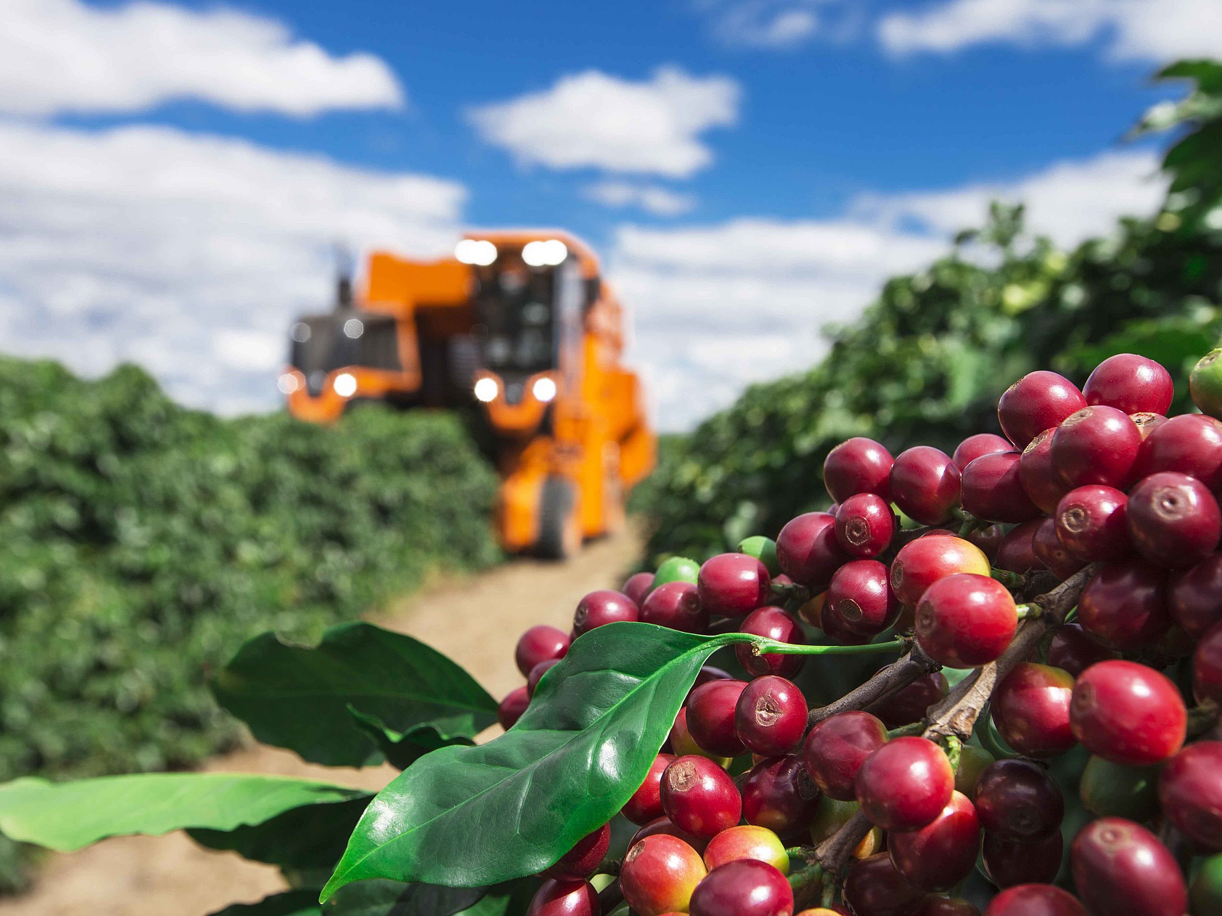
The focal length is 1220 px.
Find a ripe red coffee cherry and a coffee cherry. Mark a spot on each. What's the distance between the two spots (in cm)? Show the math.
Ripe red coffee cherry: pixel (1128, 714), depth ≈ 15.6 cm
Coffee cherry: pixel (1193, 451), depth ≈ 17.1 cm
Offset in the image plane ≈ 3.7 cm
Depth offset = 17.1 − 15.6 = 1.5 cm
Straight-line distance = √(offset in the image plane² + depth offset²) = √(3.7² + 1.5²) = 4.0 cm
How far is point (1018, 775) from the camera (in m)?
0.169
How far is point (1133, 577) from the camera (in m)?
0.167
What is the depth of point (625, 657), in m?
0.202
